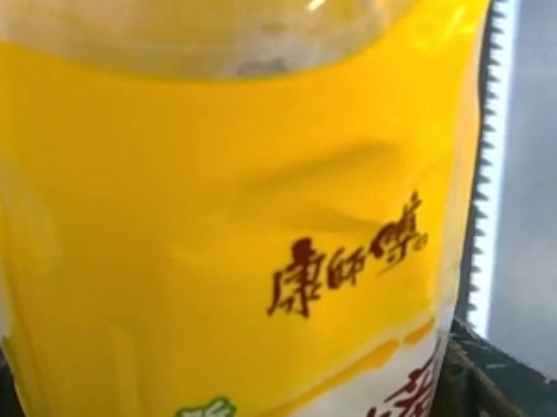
Q: Estimate depth: the point at (x=220, y=334).
A: Looks like 7.0 centimeters.
Q: Say the depth of the point at (x=259, y=246).
A: The depth is 6.7 centimeters.
Q: For this image, determine the depth of the point at (x=146, y=155).
A: That's 6.3 centimeters.
Q: depth from camera for the point at (x=211, y=13)
A: 6.4 centimeters.
